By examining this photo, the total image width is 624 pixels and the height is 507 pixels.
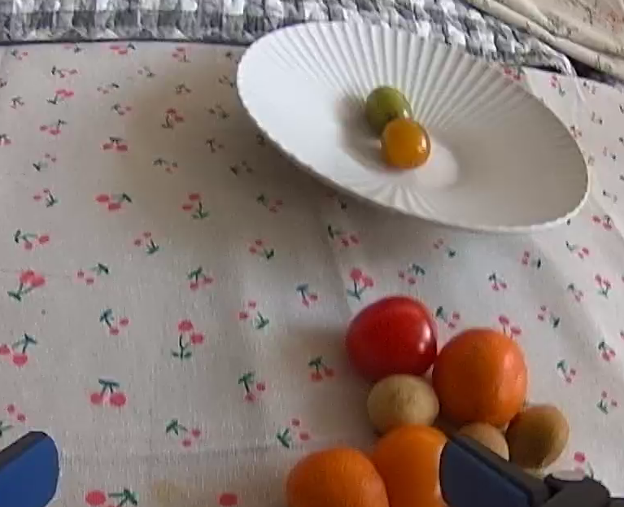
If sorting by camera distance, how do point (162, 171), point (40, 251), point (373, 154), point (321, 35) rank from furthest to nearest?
point (321, 35) → point (373, 154) → point (162, 171) → point (40, 251)

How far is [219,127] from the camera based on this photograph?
35.4 centimetres

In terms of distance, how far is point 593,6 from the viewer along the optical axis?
0.562m

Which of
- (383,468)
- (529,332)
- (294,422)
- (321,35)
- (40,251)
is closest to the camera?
(383,468)

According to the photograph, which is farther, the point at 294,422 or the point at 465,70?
the point at 465,70

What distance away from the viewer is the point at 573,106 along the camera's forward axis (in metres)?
0.468

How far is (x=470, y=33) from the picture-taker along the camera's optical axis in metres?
0.480

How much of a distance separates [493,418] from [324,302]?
94mm

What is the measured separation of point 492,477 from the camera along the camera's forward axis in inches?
4.28

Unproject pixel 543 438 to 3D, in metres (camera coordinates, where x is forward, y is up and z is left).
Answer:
(0.219, -0.071, -0.093)

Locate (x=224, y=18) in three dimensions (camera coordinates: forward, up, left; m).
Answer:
(0.422, 0.174, 0.061)

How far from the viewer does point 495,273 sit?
0.315 meters

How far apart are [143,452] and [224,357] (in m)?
0.053

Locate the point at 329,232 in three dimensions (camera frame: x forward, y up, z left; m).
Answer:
(0.304, 0.011, -0.009)

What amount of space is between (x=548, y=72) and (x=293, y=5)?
228 mm

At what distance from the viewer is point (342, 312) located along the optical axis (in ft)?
0.895

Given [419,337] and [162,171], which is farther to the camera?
[162,171]

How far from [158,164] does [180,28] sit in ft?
0.483

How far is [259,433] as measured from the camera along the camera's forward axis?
0.720 ft

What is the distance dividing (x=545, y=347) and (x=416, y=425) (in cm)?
11.1

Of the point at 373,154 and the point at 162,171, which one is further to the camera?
the point at 373,154

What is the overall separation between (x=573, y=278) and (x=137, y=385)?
0.242 meters

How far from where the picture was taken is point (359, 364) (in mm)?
245
